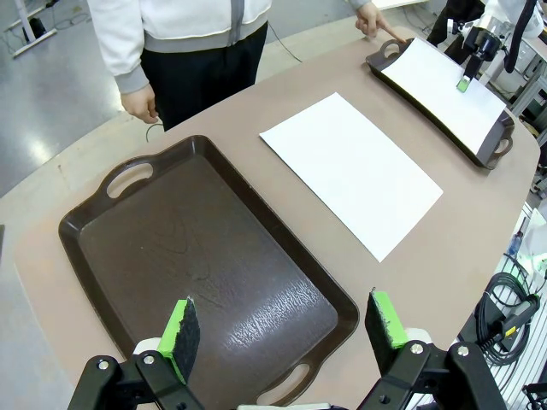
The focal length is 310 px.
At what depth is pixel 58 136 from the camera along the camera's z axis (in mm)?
1560

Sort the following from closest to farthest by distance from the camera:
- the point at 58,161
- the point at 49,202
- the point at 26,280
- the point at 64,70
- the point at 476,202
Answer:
1. the point at 26,280
2. the point at 476,202
3. the point at 49,202
4. the point at 58,161
5. the point at 64,70

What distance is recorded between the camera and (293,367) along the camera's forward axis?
36.9 cm

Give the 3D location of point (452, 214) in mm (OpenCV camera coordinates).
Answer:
(338, 14, 512)

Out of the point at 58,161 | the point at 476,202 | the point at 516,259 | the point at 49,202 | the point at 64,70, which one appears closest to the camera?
the point at 476,202

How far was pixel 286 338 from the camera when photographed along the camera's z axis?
0.39 metres

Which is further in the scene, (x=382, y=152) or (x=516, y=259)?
(x=516, y=259)

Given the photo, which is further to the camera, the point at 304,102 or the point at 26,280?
the point at 304,102

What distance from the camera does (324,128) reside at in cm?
56.0

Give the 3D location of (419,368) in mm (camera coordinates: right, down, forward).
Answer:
(46, 51, 80)

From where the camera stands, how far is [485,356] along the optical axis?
51.6 cm

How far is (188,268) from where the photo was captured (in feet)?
1.36

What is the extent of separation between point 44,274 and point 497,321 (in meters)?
0.91

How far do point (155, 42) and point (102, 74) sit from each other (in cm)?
173.0

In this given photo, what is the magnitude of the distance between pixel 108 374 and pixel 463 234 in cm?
58.4

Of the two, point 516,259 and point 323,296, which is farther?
point 516,259

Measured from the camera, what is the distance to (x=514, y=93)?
2.22 m

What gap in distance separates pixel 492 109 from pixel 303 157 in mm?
558

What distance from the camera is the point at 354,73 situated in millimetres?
652

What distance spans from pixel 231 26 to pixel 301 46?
5.869ft

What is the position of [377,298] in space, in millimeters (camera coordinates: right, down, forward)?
(46, 40, 127)

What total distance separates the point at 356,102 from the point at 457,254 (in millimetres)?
364

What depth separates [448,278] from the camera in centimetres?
45.6
